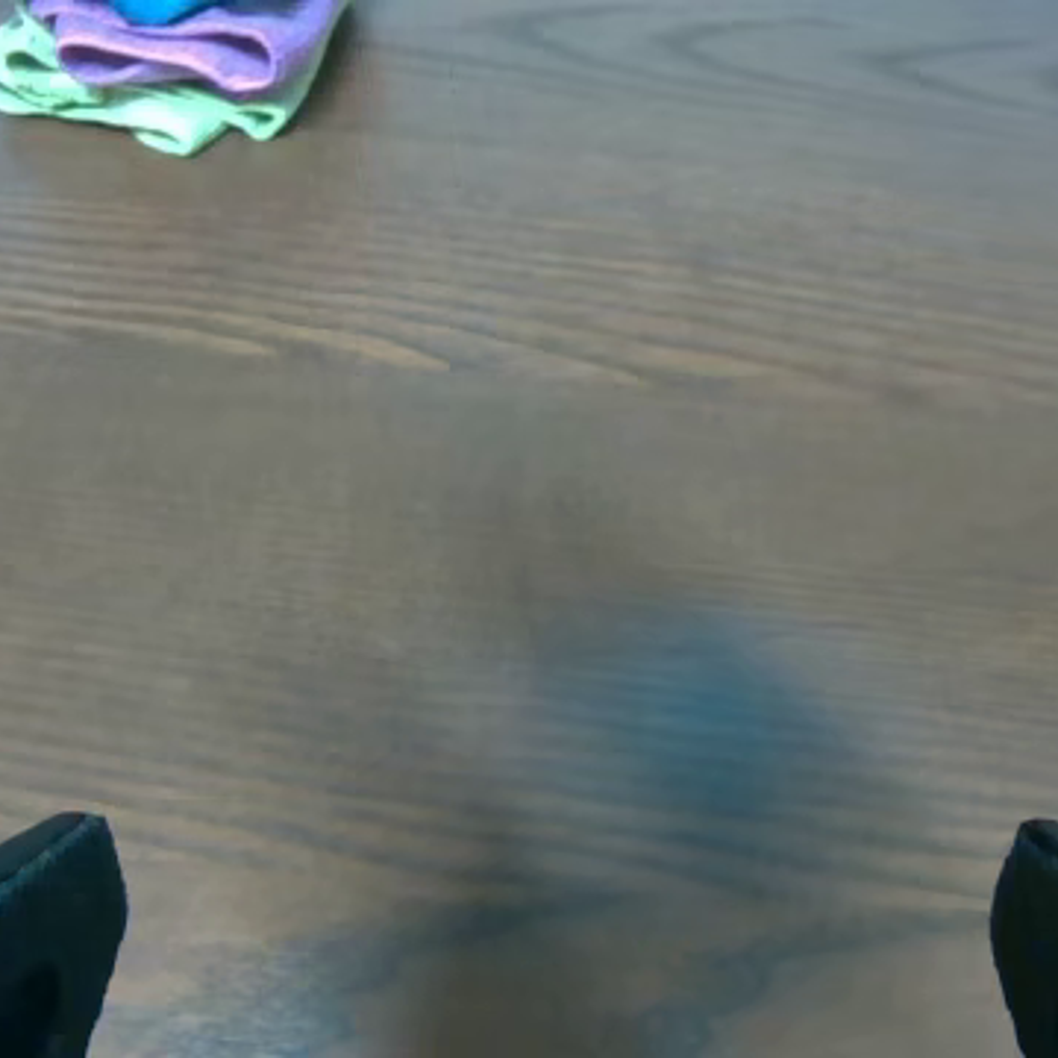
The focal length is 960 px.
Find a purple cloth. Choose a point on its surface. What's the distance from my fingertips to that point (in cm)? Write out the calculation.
Where the fingertips would meet: pixel (539, 868), depth ≈ 9.5 cm
Purple cloth: pixel (239, 48), depth ≈ 38.7 cm
Ahead = object depth - fingertip depth = 38.7 - 9.5 = 29.2 cm
Right of the fingertips ≈ -12.6 cm
Down from the fingertips ≈ -23.1 cm
Straight-line distance = sqrt(ahead^2 + right^2 + down^2) = sqrt(29.2^2 + (-12.6)^2 + (-23.1)^2) = 39.3 cm
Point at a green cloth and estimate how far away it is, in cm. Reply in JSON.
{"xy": [174, 116], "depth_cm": 40.0}
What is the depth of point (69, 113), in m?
0.408
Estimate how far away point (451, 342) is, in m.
0.355
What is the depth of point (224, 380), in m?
0.336
